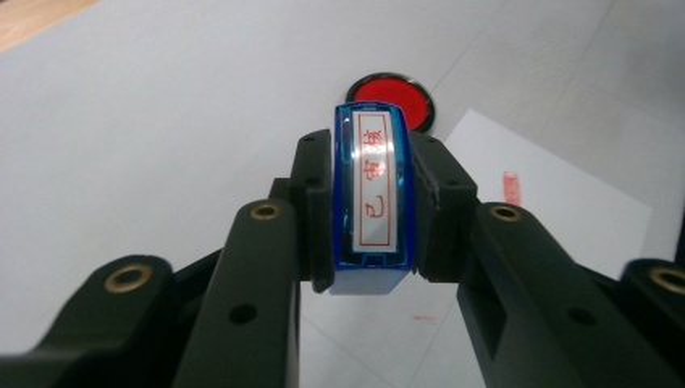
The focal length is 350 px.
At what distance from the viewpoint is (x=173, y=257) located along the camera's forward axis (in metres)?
0.210

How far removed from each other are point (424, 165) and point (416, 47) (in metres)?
0.261

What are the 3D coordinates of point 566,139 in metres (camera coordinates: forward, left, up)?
(0.276, -0.177, 0.043)

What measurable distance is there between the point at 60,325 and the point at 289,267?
0.114 feet

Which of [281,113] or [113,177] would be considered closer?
[113,177]

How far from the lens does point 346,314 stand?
0.200 meters

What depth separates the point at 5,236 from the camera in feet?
0.688

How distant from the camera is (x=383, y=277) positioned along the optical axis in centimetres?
10.1

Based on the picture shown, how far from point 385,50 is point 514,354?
29.5 centimetres

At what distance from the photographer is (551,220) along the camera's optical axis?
24.0cm

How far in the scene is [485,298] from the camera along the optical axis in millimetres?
80

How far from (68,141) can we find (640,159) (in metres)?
0.427

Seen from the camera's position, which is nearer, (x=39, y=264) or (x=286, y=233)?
(x=286, y=233)

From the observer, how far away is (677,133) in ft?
0.943

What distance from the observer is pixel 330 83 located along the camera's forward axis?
0.289m

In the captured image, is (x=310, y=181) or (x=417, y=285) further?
(x=417, y=285)

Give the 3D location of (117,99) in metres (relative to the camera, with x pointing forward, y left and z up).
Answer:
(0.267, 0.173, 0.073)

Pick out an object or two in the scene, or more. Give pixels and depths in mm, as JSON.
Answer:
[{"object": "blue stamp", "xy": [372, 201], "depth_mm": 92}]
